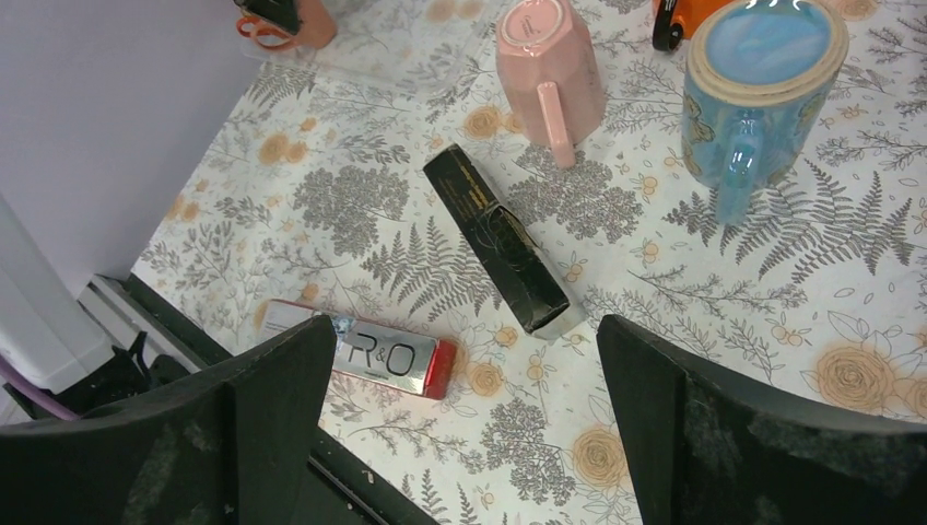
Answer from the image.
- I need the width of the black box. Answer in m. Answer in JSON.
- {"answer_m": 0.043}
- How much does the black box measure along its longest side (m)? Answer in JSON.
- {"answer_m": 0.191}
- Which of these is closer to the viewer: the pink mug at (546,57) or the blue mug at (771,44)? Answer in JSON.
- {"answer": "blue mug"}
- Give the depth of the black box relative to the camera. Answer in m. Answer in JSON.
- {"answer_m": 0.342}
